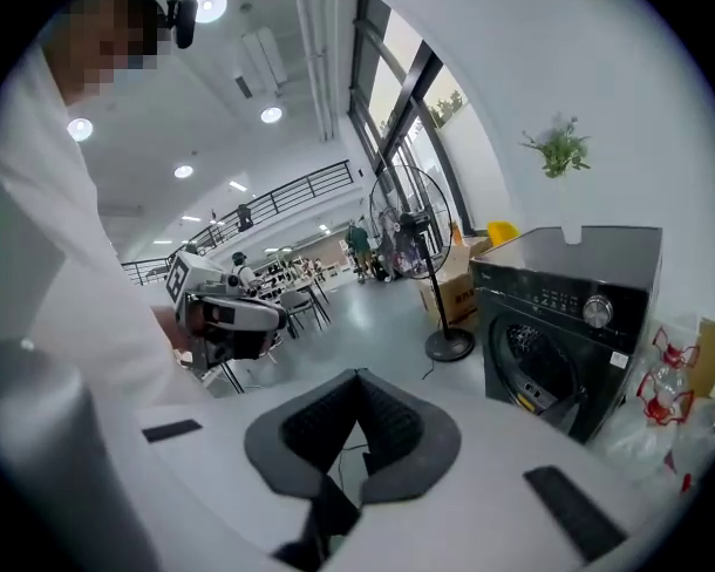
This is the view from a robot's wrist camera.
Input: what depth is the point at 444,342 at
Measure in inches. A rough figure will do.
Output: 54 inches.
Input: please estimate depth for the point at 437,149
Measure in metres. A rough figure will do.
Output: 1.71 metres.
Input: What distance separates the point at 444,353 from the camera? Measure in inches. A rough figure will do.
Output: 50 inches.
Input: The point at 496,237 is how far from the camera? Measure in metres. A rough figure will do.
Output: 1.19 metres.
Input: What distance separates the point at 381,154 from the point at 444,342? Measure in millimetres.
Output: 3592 millimetres.
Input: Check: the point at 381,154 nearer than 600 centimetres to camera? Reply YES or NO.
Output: YES.
